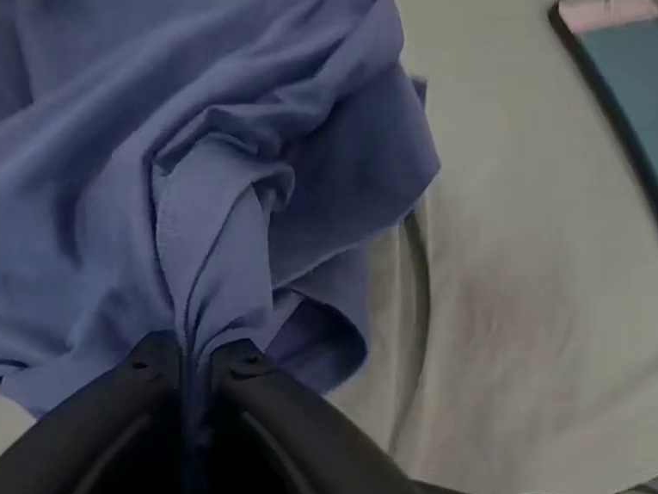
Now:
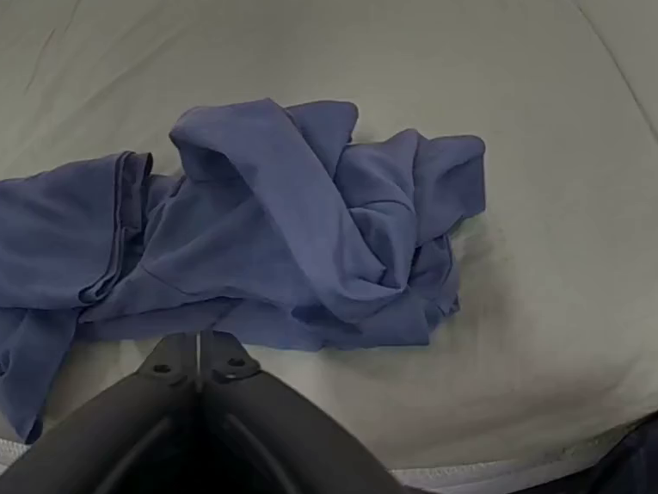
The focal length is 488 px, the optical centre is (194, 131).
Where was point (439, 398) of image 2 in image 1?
out of view
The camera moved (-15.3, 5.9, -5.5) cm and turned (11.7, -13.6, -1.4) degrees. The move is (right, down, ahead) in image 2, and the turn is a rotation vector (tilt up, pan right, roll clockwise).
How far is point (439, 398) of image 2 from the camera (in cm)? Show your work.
Match in image 1: out of view, so can't triangulate
Depth ≈ 18.4 cm
